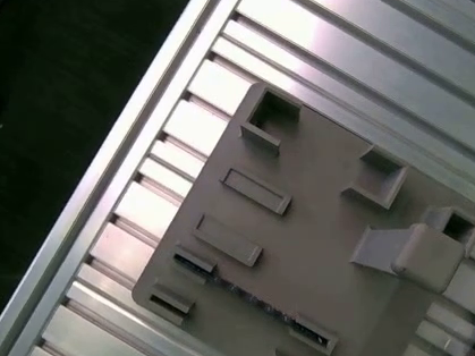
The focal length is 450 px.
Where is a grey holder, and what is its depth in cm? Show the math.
Location: (417, 254)
Endpoints: (400, 276), (420, 224)
Size in the image = sqrt((420 - 400)**2 + (276 - 224)**2) = 56 px
Real size ~ 2.9 cm
Distance = focal length * real size / size in the image = 450 * 2.9 / 56 = 23.3 cm
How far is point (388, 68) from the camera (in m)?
0.38
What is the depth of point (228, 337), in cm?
36.2
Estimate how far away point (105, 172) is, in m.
0.37
